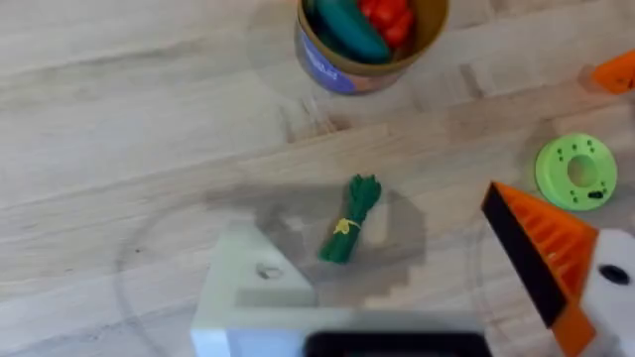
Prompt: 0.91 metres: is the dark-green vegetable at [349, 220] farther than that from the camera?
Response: no

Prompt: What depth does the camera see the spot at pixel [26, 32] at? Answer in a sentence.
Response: The scene depth at the spot at pixel [26, 32] is 0.387 metres.

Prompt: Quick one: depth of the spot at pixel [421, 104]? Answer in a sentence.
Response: The photo places the spot at pixel [421, 104] at a depth of 0.418 metres.

